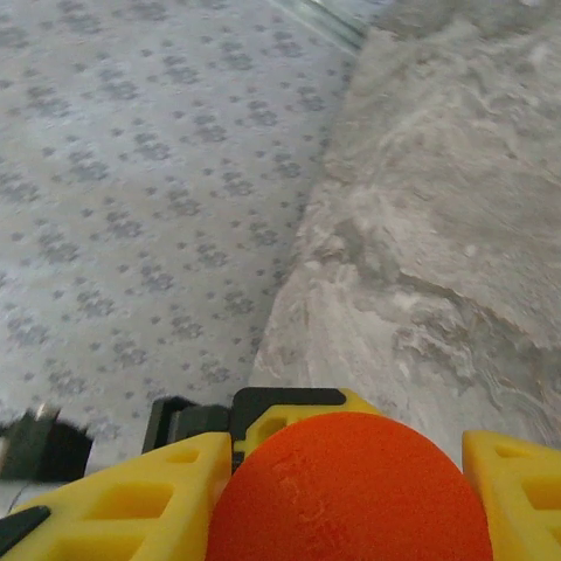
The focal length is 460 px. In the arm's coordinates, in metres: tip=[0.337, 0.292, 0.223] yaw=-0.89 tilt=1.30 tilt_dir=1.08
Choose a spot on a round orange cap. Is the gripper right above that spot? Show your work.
Round orange cap: at (346, 491)
Where the gripper would land: (345, 453)
Error right in the picture: about 0.011 m
Error up in the picture: about -0.010 m
Picture right, in the arm's axes = (cos(yaw), sin(yaw)) = (cos(-0.89), sin(-0.89)) = (0.629, -0.777)
Picture up, in the arm's axes = (-sin(yaw), cos(yaw)) = (0.777, 0.629)
Move = error right * picture right + error up * picture up = 0.011 * (0.629, -0.777) + (-0.010) * (0.777, 0.629) = (-0.001, -0.015) m
Goal = tip + move = (0.337, 0.292) + (-0.001, -0.015) = (0.336, 0.277) m
Length of the move = sqrt((-0.001)^2 + (-0.015)^2) = 0.015 m
Lined up (within 0.02 m)? 0.015 < 0.02, so yes
